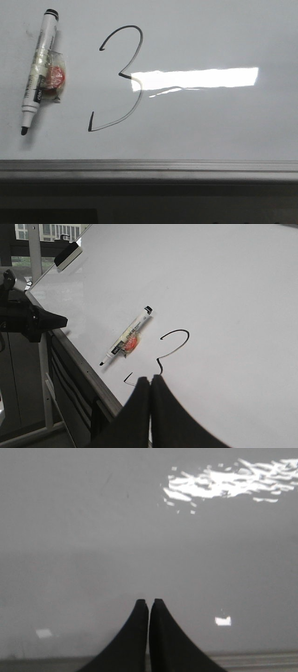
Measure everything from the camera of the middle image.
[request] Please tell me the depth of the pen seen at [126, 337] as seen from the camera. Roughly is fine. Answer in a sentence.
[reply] From the viewpoint of this photo, the pen seen at [126, 337] is 41cm away.
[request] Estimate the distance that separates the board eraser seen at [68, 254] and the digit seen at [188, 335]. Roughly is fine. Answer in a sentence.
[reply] The real-world distance between the board eraser seen at [68, 254] and the digit seen at [188, 335] is approximately 63cm.
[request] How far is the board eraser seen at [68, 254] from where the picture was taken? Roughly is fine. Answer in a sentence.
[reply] The photo places the board eraser seen at [68, 254] at a depth of 81cm.
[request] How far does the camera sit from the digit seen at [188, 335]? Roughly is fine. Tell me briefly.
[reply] The digit seen at [188, 335] sits 36cm from the camera.
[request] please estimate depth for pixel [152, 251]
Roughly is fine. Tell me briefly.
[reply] Looking through the camera, pixel [152, 251] is about 56cm away.
